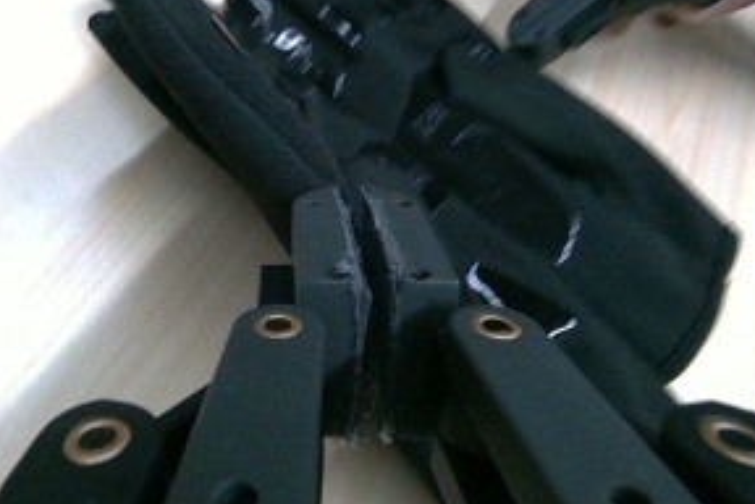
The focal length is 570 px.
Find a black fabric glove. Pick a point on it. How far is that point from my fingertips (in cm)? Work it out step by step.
Where the fingertips would meet: pixel (350, 237), depth: about 11.4 cm
Black fabric glove: pixel (336, 85), depth: about 19.9 cm
Ahead = object depth - fingertip depth = 19.9 - 11.4 = 8.5 cm
Right of the fingertips: about 0.3 cm
Down from the fingertips: about -4.8 cm
Distance = sqrt(ahead^2 + right^2 + down^2) = sqrt(8.5^2 + 0.3^2 + (-4.8)^2) = 9.8 cm
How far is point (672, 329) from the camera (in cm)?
17.1
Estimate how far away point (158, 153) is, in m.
0.168
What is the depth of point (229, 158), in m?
0.125
